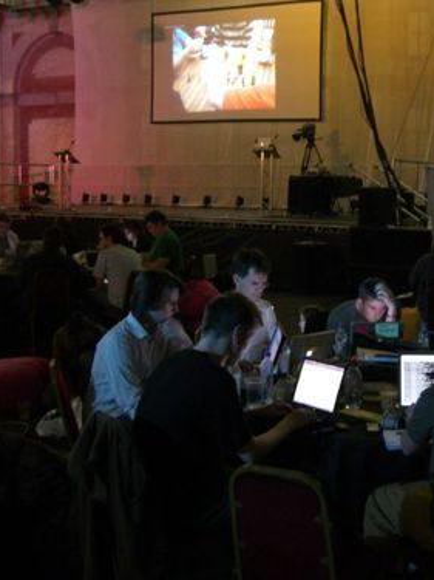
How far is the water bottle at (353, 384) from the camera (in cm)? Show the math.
Edges: (353, 361), (351, 407)
Physical size ~ 21.3 cm
Size in the image = sqrt((353 - 351)**2 + (407 - 361)**2) = 46 px
Focal length ~ 850 px
Depth = focal length * physical size / size in the image = 850 * 21.3 / 46 = 393.6 cm
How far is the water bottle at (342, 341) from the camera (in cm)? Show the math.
Edges: (342, 326), (339, 359)
Physical size ~ 18.9 cm
Size in the image = sqrt((342 - 339)**2 + (359 - 326)**2) = 33 px
Depth = focal length * physical size / size in the image = 850 * 18.9 / 33 = 486.8 cm
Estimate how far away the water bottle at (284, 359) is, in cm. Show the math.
Edges: (285, 343), (282, 375)
Physical size ~ 17.0 cm
Size in the image = sqrt((285 - 282)**2 + (375 - 343)**2) = 32 px
Depth = focal length * physical size / size in the image = 850 * 17.0 / 32 = 451.6 cm
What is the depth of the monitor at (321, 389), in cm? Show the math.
Edges: (325, 362), (312, 409)
Physical size ~ 21.3 cm
Size in the image = sqrt((325 - 312)**2 + (409 - 362)**2) = 49 px
Depth = focal length * physical size / size in the image = 850 * 21.3 / 49 = 369.5 cm
